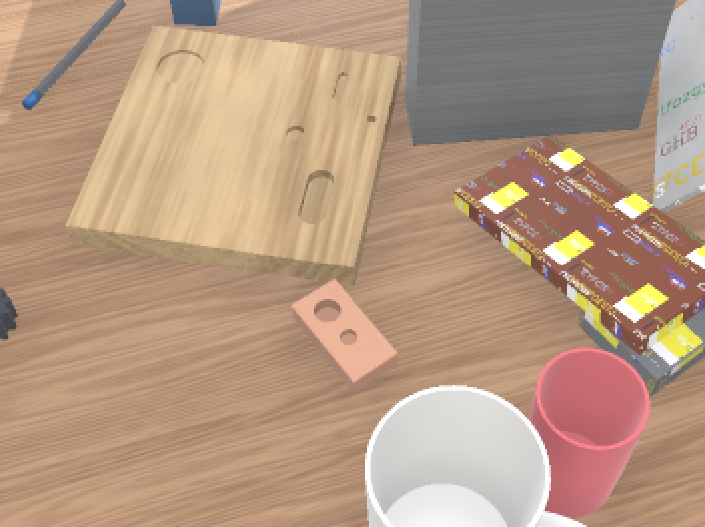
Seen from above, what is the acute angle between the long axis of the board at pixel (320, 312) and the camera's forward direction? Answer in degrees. About 35°
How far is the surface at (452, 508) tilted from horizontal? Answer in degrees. About 0°
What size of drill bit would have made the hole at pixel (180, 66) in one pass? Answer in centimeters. About 3.1 centimeters
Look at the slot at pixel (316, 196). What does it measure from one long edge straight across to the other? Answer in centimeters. About 1.6 centimeters
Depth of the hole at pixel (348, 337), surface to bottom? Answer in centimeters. About 0.5 centimeters
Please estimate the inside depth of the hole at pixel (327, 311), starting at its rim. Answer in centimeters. About 0.8 centimeters
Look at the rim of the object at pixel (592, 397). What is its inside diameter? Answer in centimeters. About 4.8 centimeters
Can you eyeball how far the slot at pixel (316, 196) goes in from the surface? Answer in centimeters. About 0.7 centimeters
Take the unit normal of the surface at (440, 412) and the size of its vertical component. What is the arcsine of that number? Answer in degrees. About 2°
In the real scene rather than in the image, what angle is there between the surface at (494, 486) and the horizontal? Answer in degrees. About 88°
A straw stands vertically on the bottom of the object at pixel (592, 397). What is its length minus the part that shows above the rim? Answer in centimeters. About 8.0 centimeters
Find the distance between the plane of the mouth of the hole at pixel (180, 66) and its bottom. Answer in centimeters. About 0.3 centimeters
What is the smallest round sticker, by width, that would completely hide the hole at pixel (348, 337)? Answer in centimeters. About 1.0 centimeters
